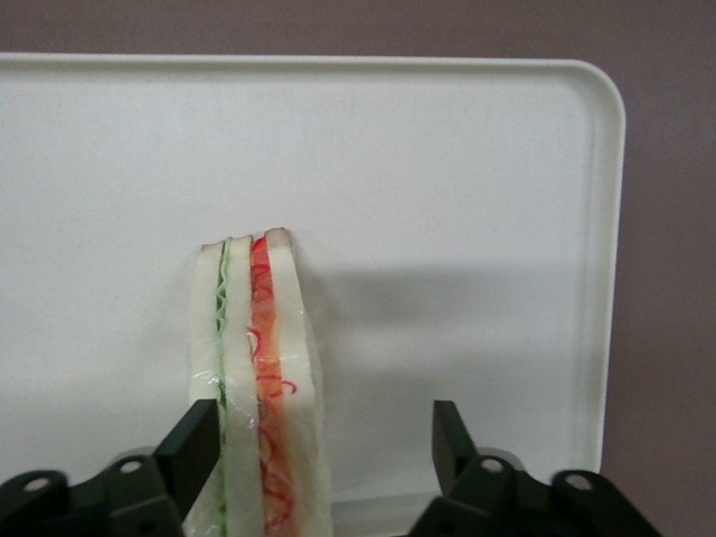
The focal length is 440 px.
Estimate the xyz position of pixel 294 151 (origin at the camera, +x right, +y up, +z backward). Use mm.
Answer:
(-34, 63, -223)

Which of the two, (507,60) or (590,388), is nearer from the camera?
(507,60)

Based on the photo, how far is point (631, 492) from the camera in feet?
0.94

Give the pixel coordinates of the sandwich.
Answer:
(258, 393)

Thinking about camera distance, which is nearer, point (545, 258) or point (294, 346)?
point (294, 346)

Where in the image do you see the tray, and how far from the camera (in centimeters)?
(448, 169), 23.6 centimeters

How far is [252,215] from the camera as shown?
0.739 feet

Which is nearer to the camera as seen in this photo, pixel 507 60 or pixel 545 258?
pixel 507 60

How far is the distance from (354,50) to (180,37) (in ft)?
0.28

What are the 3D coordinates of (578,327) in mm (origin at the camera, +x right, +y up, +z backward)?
(132, -32, -262)

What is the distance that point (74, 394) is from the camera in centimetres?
22.5

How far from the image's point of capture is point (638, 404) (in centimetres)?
27.7

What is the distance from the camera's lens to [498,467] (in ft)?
0.35

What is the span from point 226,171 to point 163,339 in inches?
3.69

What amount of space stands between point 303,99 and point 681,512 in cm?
36.1

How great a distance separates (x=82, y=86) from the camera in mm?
204

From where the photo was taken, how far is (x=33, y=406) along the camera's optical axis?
22.2cm

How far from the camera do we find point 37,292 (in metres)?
0.21

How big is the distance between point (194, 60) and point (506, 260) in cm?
19.3
